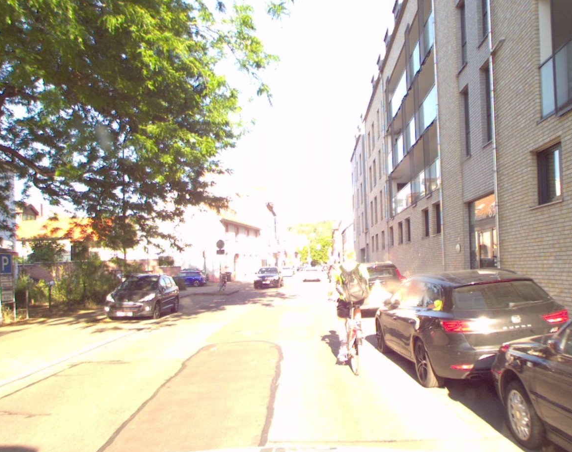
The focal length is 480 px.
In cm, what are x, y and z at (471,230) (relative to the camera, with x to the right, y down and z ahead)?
(611, 17, 1566)

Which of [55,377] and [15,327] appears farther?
[15,327]

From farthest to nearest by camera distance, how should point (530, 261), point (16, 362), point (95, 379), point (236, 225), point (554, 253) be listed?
1. point (236, 225)
2. point (530, 261)
3. point (554, 253)
4. point (16, 362)
5. point (95, 379)

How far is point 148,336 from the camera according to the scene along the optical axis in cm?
1159

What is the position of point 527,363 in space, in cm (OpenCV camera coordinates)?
(191, 108, 369)

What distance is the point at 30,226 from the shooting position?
5450cm

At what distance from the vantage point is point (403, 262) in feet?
86.3

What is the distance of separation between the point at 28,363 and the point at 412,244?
62.2ft

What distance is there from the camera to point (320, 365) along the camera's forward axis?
724 cm

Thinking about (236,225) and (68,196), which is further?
(236,225)

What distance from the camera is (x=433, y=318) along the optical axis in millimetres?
5781

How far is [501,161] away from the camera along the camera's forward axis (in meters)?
12.4

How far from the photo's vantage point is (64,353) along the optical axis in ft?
31.2

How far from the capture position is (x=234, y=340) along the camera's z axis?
10.3 meters

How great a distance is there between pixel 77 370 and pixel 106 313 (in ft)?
30.3

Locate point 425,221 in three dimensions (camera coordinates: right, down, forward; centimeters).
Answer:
(633, -16, 2174)

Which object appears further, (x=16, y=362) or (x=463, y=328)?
(x=16, y=362)

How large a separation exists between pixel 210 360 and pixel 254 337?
2.75 metres

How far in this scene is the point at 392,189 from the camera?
31086mm

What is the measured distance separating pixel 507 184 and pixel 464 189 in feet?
12.0

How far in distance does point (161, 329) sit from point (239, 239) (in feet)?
147

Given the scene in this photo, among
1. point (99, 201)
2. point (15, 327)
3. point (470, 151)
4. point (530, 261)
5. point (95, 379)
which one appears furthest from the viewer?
point (99, 201)

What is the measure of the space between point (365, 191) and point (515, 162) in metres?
34.4
